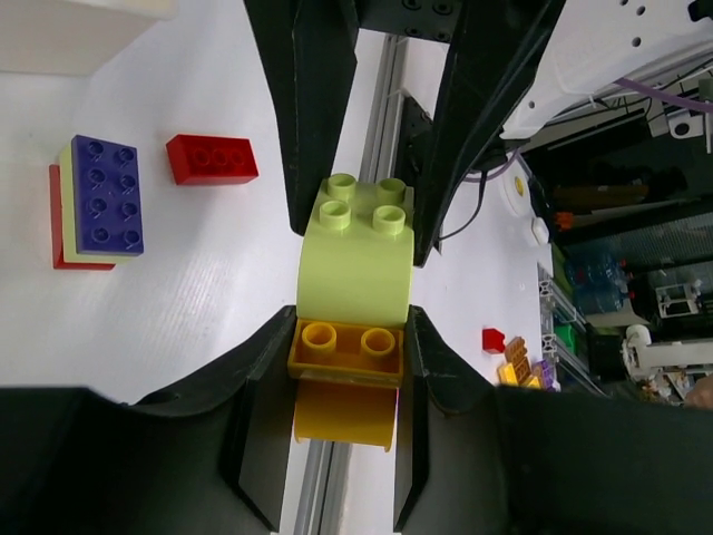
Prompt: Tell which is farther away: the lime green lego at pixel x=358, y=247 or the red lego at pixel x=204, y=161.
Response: The red lego is further.

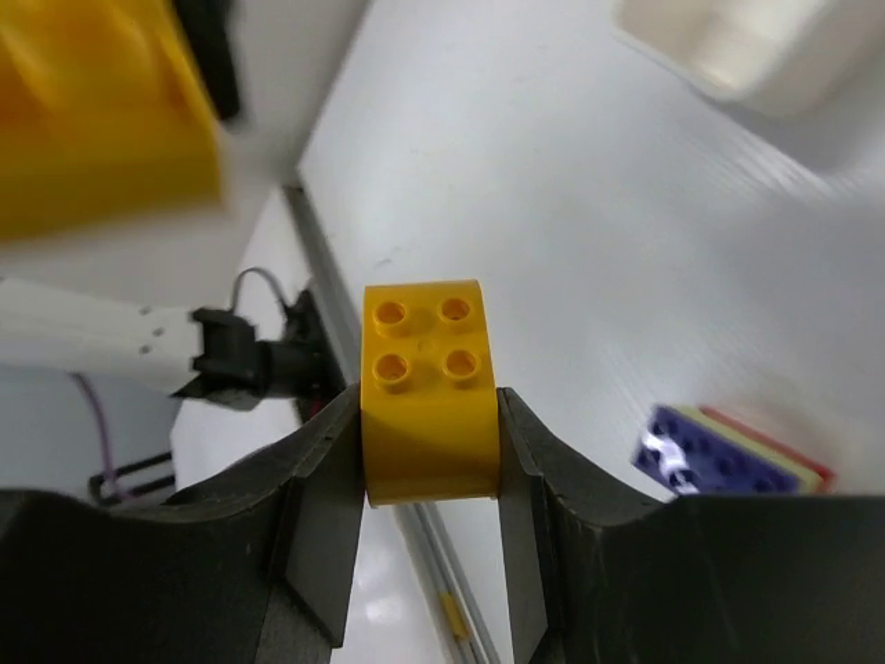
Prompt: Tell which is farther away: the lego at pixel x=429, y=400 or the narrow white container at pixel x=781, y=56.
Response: The narrow white container is further.

